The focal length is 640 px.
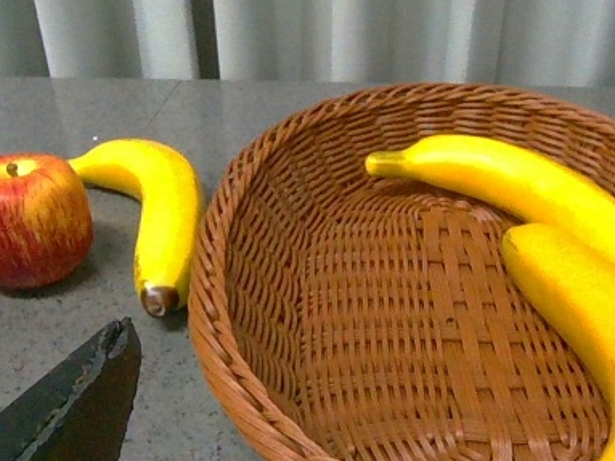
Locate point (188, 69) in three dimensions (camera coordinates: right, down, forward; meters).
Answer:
(-0.120, -0.163, 0.642)

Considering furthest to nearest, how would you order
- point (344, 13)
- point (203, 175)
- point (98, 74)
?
1. point (98, 74)
2. point (344, 13)
3. point (203, 175)

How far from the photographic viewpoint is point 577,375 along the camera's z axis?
0.29 meters

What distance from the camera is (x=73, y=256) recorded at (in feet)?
1.18

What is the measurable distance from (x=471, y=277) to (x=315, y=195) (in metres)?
0.11

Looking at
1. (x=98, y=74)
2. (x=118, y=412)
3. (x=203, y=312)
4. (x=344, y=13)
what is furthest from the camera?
(x=98, y=74)

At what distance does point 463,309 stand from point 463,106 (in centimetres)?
15.9

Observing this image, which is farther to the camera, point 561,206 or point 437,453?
point 561,206

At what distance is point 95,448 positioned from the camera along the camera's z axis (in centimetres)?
8.7

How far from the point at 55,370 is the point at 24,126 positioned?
20.37 inches

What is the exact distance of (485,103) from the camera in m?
0.42

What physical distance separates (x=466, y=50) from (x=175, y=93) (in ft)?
0.95

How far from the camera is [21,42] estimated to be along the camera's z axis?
661mm

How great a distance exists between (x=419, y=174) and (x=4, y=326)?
0.819 feet

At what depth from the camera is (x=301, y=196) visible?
0.39 m

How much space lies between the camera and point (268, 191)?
1.165 ft

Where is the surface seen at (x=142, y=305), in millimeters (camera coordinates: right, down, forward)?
(-89, 40, 349)

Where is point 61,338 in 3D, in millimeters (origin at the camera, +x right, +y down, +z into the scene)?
(-125, 54, 332)

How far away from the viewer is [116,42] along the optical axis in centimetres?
67.0

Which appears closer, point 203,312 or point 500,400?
point 203,312

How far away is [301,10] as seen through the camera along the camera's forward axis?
63.7 cm

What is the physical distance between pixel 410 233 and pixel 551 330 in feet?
0.34

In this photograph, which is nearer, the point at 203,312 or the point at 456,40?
the point at 203,312
